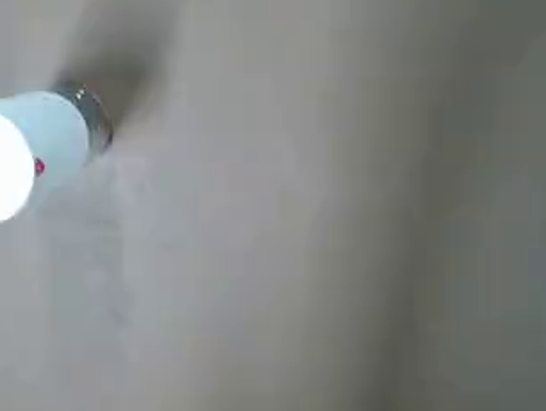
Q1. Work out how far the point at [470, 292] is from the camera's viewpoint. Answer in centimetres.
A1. 53.2 centimetres.

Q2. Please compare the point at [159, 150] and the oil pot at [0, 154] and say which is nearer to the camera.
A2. The oil pot at [0, 154].

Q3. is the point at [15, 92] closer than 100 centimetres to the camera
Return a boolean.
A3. True

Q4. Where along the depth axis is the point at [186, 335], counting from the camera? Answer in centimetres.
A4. 53.7 centimetres.

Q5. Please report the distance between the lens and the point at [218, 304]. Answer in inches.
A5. 21.0 inches.

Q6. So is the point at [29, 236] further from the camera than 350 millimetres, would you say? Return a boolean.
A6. True

